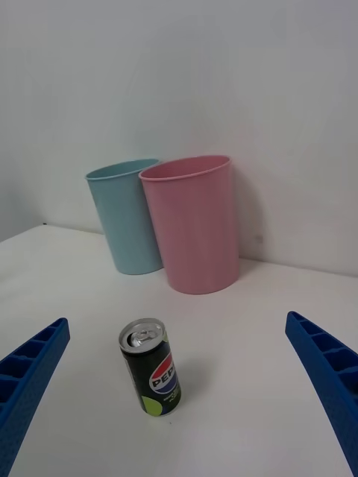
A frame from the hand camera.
The physical length of the aluminum can comes to roughly 4.5 in.
As the crow flies, the aluminum can located at x=152, y=365 to the light blue bin located at x=127, y=215 is 13.3 in.
Of the aluminum can and the pink bin located at x=195, y=221, the one nearer the lens is the aluminum can.
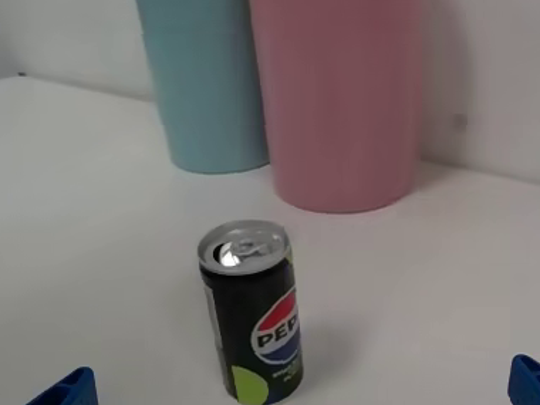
The physical length of the can comes to roughly 4.4 in.
